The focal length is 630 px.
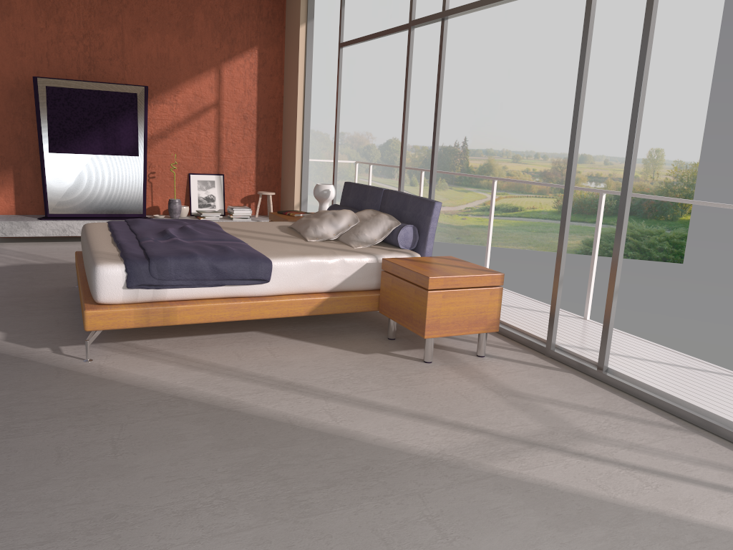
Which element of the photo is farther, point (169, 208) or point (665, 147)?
point (665, 147)

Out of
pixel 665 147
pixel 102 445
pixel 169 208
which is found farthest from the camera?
pixel 665 147

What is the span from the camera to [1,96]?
23.8 feet

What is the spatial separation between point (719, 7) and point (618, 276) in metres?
22.4

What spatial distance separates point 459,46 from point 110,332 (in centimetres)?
2193

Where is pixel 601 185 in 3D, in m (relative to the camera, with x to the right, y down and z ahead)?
(8.62, -3.30, 23.28)

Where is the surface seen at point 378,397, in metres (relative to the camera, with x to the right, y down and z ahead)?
(0.06, 0.66, 3.41)

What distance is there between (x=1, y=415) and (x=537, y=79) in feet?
75.6

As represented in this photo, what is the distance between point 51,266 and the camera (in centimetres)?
612

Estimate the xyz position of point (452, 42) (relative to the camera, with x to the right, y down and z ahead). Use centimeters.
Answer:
(319, -865, 2364)

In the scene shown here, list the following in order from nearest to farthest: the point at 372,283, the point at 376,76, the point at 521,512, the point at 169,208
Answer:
the point at 521,512
the point at 372,283
the point at 169,208
the point at 376,76

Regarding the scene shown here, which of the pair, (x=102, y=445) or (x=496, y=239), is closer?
(x=102, y=445)

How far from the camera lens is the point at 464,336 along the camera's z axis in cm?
458

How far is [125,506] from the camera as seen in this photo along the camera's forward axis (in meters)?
2.29

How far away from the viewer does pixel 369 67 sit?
80.6ft

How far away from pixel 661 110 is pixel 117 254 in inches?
891

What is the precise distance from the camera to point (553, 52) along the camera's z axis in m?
22.9

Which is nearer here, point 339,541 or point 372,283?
point 339,541

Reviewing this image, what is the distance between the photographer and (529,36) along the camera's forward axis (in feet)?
75.3

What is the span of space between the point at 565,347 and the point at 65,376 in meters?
3.05

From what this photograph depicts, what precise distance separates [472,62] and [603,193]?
66.7ft

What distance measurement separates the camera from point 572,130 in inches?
156

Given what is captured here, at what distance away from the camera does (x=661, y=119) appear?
22.4 metres
